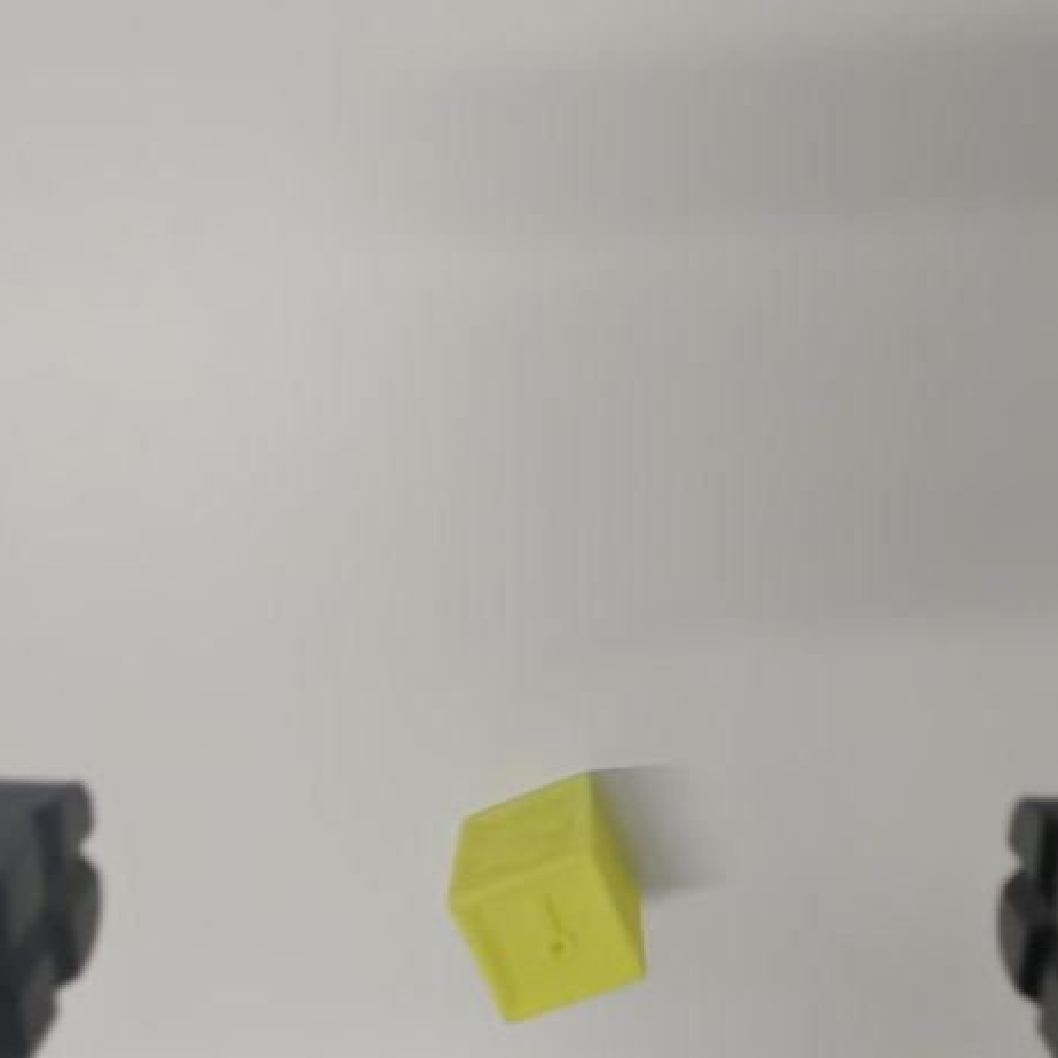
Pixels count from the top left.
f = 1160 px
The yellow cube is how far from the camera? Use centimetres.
About 40.3 cm.
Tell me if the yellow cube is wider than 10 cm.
No.
